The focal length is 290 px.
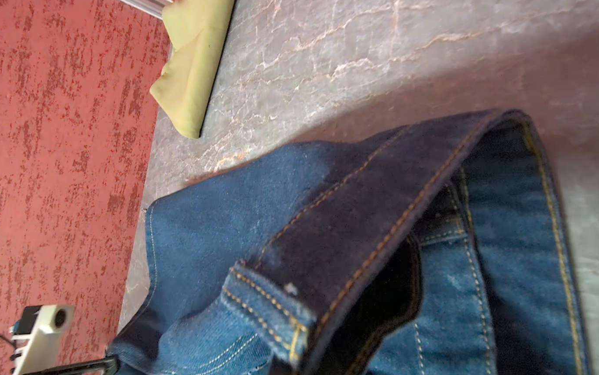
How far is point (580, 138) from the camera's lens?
0.139 m

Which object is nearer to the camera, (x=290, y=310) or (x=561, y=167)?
(x=290, y=310)

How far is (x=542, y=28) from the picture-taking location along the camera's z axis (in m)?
0.152

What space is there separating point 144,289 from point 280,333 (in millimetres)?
569

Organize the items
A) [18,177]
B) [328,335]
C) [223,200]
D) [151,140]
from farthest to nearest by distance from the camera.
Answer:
[151,140], [18,177], [223,200], [328,335]

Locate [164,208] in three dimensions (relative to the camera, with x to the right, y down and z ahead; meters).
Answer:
(-0.194, 0.027, 0.424)

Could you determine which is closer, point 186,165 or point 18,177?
point 186,165

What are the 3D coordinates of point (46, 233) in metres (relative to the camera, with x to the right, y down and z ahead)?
(-0.501, 0.083, 0.581)

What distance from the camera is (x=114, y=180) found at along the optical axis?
64.4 centimetres

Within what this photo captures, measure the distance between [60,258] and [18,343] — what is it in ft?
0.931

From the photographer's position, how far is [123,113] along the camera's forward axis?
2.075ft

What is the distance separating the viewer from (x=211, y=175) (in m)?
0.403

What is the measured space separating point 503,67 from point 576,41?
0.031 metres

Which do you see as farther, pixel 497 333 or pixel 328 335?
pixel 497 333

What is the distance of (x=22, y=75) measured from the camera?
515 millimetres

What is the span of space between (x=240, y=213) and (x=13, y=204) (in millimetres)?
516

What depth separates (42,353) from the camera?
0.365m

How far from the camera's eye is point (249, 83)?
0.358 m

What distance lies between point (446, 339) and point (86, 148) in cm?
69.7

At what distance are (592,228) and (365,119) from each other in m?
0.141

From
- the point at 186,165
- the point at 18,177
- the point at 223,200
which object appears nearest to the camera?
the point at 223,200

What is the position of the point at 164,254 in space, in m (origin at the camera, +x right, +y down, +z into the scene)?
(-0.190, 0.086, 0.417)

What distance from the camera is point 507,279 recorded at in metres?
0.150
